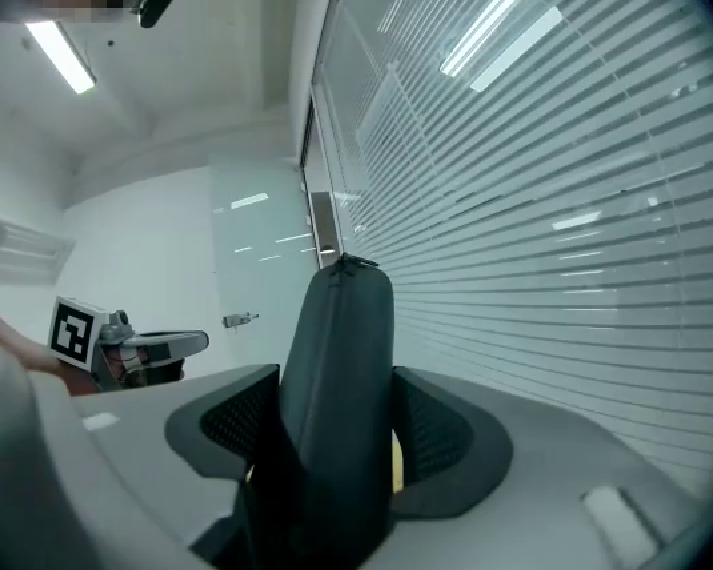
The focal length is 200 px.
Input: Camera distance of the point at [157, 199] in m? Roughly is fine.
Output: Roughly 1.3 m.
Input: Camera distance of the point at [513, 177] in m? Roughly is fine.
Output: Roughly 0.2 m.
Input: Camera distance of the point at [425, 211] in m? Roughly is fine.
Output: Roughly 0.4 m.
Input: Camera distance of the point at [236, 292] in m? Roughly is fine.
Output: Roughly 1.2 m.
